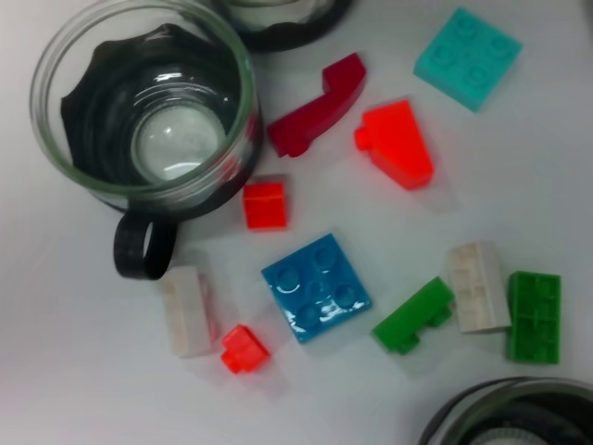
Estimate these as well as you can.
(1) Guess how far the red block at (390, 134) is from the lens.
Solution: 22.7 cm from the camera.
(2) The teal block at (468, 57) width?
Solution: Maybe 3.2 cm.
(3) Let's figure out how wide the red block at (390, 134) is.
Solution: I'd put it at 2.2 cm.
